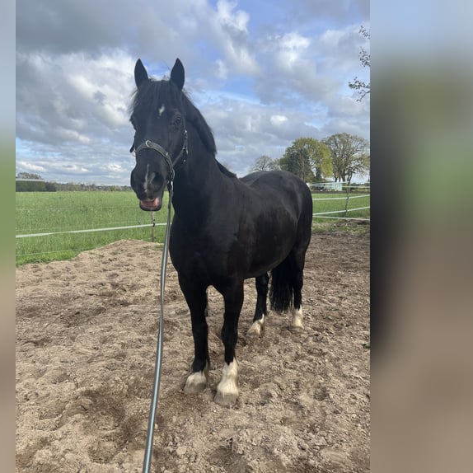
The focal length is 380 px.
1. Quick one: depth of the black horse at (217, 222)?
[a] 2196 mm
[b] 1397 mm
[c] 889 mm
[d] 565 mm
a
